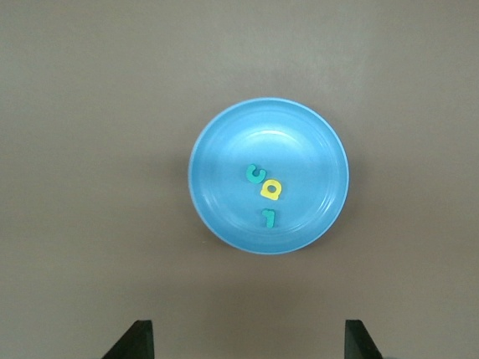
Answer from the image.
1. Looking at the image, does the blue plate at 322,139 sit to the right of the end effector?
yep
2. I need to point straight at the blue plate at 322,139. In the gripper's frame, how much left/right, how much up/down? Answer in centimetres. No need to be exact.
You'd move 7 cm right and 12 cm up.
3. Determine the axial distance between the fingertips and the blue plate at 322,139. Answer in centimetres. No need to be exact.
The blue plate at 322,139: 25 cm.
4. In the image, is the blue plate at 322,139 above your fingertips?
Yep.
